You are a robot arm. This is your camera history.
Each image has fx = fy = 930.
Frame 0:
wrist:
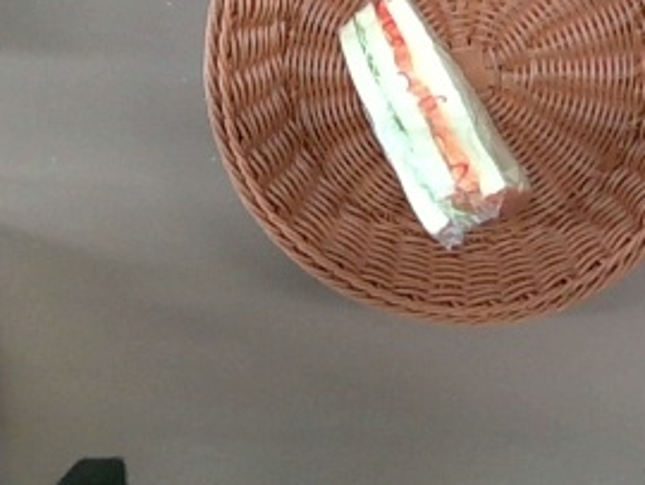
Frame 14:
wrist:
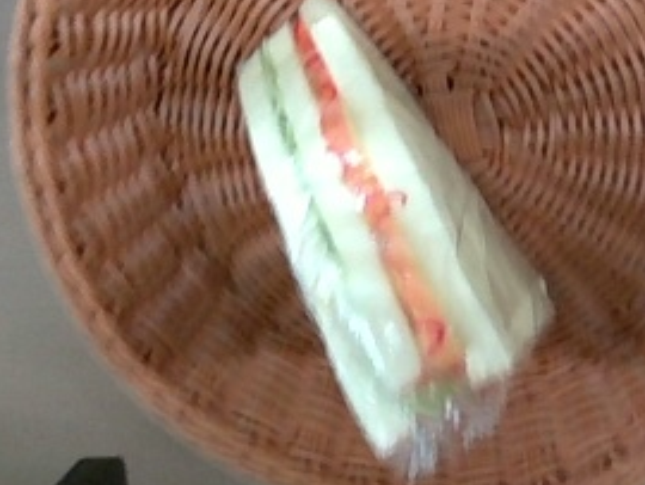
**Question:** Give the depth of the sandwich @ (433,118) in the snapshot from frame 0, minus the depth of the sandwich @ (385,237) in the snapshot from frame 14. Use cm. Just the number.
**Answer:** 20.2

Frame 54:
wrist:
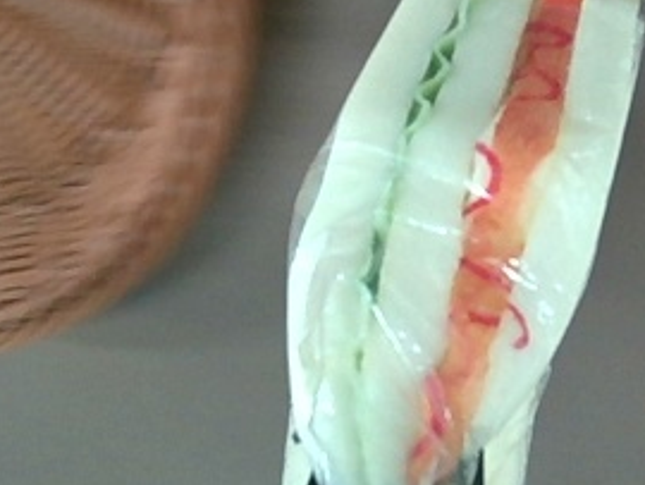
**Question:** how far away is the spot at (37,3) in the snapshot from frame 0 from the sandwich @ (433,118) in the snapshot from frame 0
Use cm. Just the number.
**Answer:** 27.4

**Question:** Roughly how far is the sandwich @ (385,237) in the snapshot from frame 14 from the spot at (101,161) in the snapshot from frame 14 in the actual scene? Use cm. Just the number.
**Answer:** 13.0

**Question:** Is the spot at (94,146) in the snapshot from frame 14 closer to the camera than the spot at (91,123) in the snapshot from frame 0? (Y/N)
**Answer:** Y

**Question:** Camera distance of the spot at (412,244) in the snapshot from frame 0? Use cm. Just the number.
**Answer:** 58.1

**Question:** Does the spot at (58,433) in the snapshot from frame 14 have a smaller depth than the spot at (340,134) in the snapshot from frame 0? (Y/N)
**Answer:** Y

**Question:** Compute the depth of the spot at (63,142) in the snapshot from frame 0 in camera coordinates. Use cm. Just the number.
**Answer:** 62.8

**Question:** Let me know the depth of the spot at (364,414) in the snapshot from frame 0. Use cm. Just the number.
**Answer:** 65.3

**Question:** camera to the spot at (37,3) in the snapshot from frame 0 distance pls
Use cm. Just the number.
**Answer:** 60.0

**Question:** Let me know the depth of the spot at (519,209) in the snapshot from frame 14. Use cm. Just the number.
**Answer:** 34.8

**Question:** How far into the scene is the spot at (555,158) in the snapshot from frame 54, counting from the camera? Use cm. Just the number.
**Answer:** 13.8

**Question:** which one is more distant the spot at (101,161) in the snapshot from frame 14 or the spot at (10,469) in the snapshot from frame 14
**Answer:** spot at (10,469) in the snapshot from frame 14

